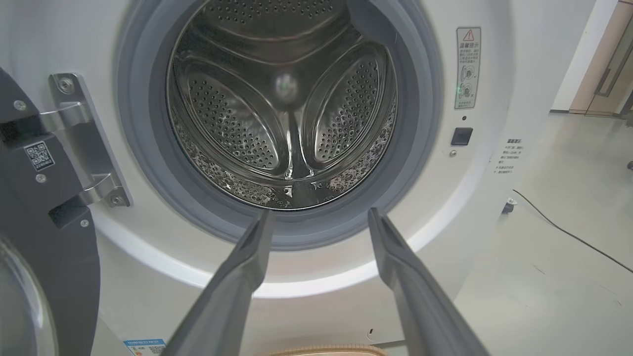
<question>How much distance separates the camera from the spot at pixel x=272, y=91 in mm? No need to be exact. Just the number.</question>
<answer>546</answer>
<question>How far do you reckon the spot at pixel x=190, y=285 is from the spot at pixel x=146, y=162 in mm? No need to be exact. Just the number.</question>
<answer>166</answer>
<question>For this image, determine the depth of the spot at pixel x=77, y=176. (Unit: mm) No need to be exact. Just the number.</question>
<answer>204</answer>
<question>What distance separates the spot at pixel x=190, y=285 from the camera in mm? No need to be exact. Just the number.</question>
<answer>309</answer>
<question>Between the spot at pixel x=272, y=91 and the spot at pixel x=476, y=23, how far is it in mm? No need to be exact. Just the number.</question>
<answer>423</answer>
